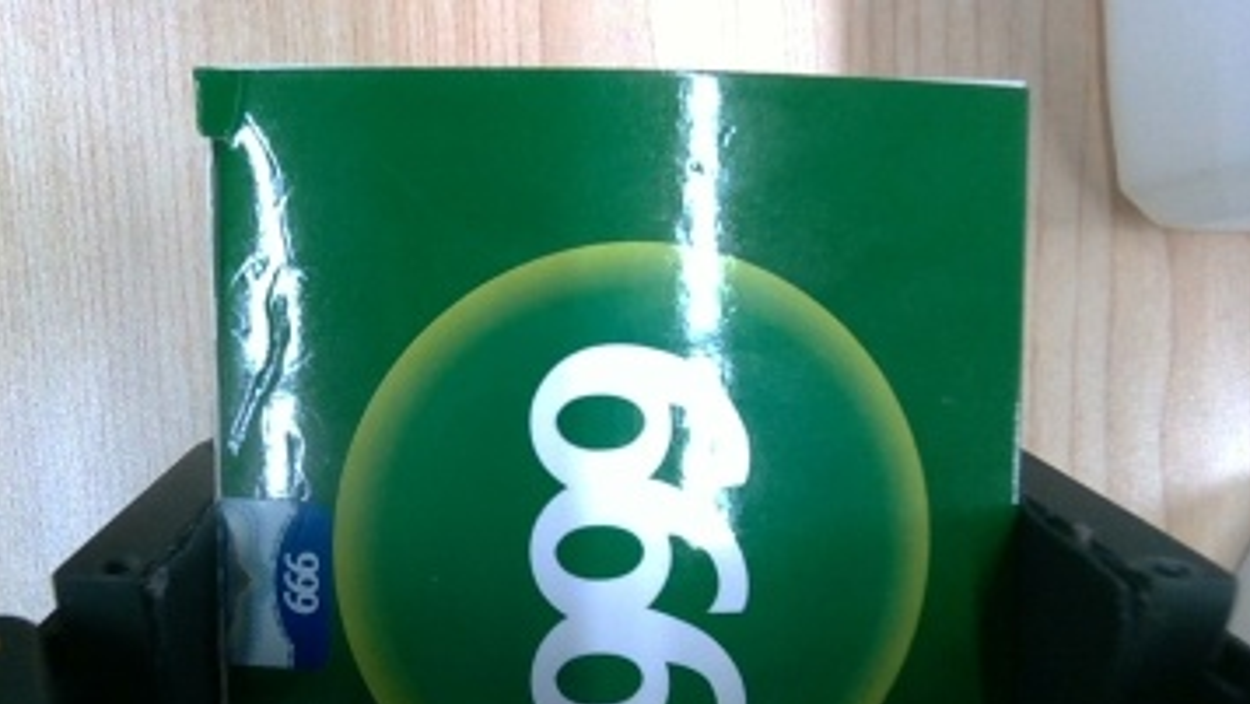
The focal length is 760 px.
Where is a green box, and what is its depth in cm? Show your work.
Pixel: (621, 295)
Edge pixels: (223, 452), (1014, 457)
Span in the image = √((1014 − 223)² + (457 − 452)²) = 791 px
Real span ≈ 7.6 cm
Depth = focal length × real span / span in the image = 760 × 7.6 / 791 = 7.3 cm
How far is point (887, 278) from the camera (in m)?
0.071
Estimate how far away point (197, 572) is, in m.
0.071
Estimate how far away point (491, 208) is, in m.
0.070
